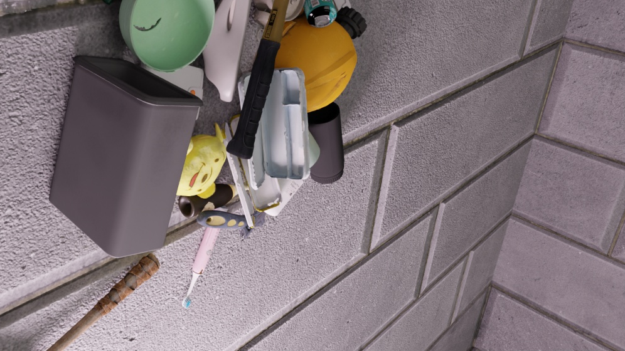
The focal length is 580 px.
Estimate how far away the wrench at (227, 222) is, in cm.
114.5
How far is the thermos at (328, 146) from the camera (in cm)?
127.5
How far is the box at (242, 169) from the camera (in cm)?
109.3
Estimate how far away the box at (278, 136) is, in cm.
101.2
